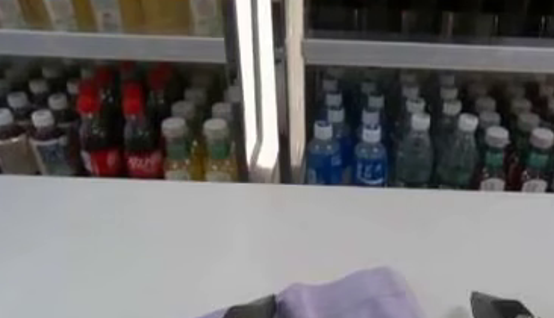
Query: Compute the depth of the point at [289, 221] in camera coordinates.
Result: 27.6cm.
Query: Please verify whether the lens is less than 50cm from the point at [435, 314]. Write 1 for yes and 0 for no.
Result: 1
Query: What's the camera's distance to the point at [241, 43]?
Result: 67.6cm.
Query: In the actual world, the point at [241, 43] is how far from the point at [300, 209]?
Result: 43.2cm.
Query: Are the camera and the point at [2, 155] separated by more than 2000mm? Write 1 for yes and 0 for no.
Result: 0
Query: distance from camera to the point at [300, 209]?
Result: 28.5cm.
